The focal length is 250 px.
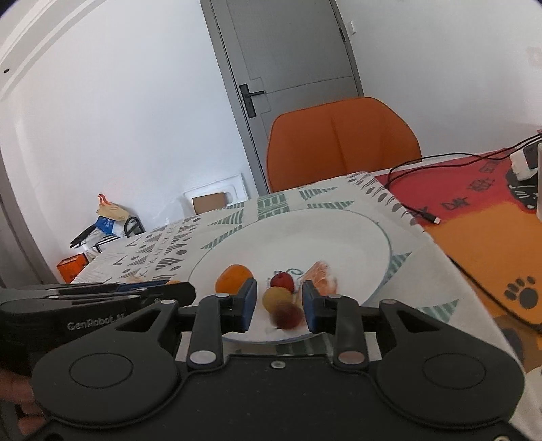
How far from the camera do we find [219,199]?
1734 mm

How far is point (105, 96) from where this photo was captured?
1406 millimetres

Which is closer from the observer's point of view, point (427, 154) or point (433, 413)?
point (433, 413)

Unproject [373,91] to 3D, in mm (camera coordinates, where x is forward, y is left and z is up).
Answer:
(1331, -587, 818)

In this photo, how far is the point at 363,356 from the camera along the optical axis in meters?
0.06

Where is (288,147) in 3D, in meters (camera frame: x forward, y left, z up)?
(0.713, -0.028, 0.224)

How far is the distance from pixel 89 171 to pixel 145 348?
7.369 feet

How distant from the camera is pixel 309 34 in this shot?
51.87 inches

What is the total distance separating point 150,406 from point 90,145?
2223 millimetres

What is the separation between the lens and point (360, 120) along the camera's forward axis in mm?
716

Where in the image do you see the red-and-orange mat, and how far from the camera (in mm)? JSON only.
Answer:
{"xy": [474, 210], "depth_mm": 280}

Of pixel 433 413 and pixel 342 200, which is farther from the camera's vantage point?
pixel 342 200

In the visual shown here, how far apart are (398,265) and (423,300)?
0.05 m

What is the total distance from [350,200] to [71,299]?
386 mm

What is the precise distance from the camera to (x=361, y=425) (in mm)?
35

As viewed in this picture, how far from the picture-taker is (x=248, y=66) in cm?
140.6

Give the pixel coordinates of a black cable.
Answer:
(430, 217)

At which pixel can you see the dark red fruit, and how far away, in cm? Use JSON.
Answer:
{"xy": [288, 315], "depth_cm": 19.2}

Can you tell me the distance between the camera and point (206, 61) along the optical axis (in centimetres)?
137.8

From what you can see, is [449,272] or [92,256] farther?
[92,256]

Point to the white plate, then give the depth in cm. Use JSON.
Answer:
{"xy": [355, 237], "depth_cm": 26.3}
